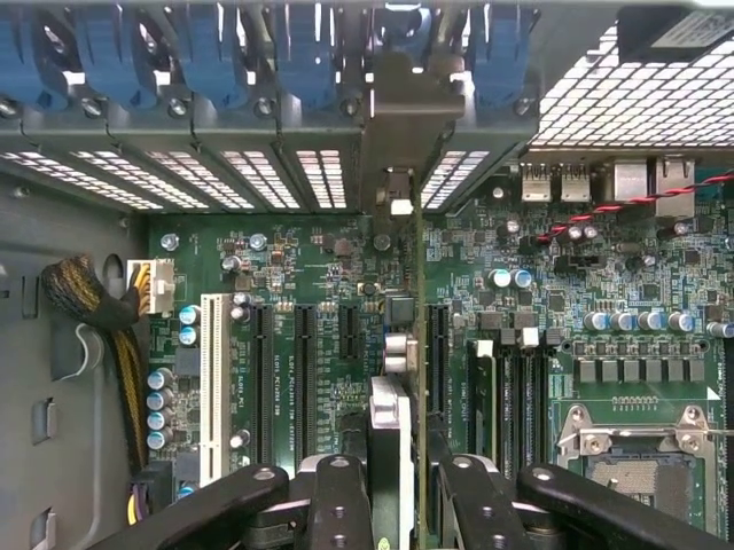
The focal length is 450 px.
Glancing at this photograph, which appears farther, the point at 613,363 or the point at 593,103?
the point at 613,363

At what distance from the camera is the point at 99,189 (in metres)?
0.161

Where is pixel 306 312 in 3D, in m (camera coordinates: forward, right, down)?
(0.207, -0.027, 0.014)

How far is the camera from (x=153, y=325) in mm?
211

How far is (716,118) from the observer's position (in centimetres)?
15.1

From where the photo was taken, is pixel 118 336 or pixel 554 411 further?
pixel 554 411

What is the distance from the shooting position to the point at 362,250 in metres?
0.214

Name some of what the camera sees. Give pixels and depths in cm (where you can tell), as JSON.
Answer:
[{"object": "gpu", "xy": [392, 430]}, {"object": "processor socket", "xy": [637, 458], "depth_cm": 21.0}]

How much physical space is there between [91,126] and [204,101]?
2.8 centimetres

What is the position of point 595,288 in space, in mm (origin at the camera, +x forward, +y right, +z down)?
(215, 110, 4)

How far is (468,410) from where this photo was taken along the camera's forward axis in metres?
0.211

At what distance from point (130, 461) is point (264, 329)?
8.7cm

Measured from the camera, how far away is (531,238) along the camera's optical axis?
0.654 ft

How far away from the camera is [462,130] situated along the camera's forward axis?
107mm

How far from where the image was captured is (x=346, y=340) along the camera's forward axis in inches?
8.04

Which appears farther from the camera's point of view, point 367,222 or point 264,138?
point 367,222

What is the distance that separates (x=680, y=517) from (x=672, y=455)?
2.9cm

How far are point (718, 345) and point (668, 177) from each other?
9.0cm
